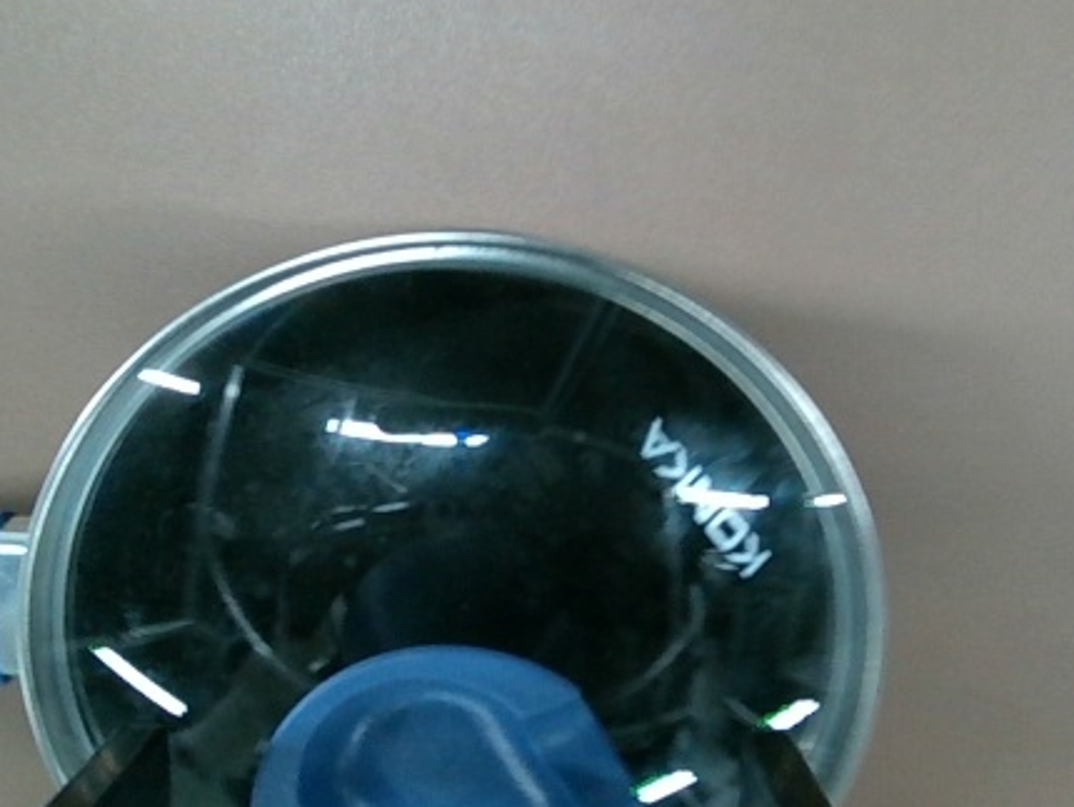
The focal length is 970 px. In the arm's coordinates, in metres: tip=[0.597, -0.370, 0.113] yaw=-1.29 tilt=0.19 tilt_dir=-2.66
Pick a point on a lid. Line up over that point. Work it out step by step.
Lid: at (420, 440)
Spot straight below the gripper: (459, 749)
Offset right in the image ~ -0.008 m
Offset up in the image ~ 0.034 m
Image right, in the arm's axes = (cos(yaw), sin(yaw)) = (cos(-1.29), sin(-1.29)) = (0.277, -0.961)
Image up, in the arm's axes = (-sin(yaw), cos(yaw)) = (0.961, 0.277)
Move = offset right * image right + offset up * image up = -0.008 * (0.277, -0.961) + 0.034 * (0.961, 0.277) = (0.030, 0.017) m
New position = tip + move = (0.597, -0.370) + (0.030, 0.017) = (0.627, -0.353) m
Length of the move = sqrt(0.030**2 + 0.017**2) = 0.034 m
Lined up already (within 0.02 m)? 0.034 >= 0.02, so no
